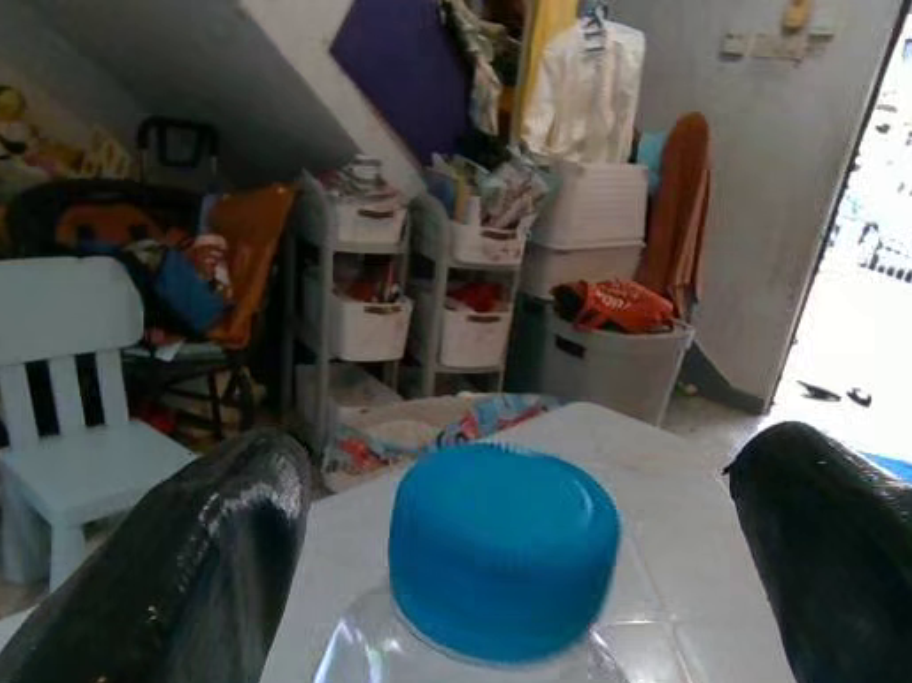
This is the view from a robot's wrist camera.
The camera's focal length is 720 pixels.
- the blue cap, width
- 26 mm
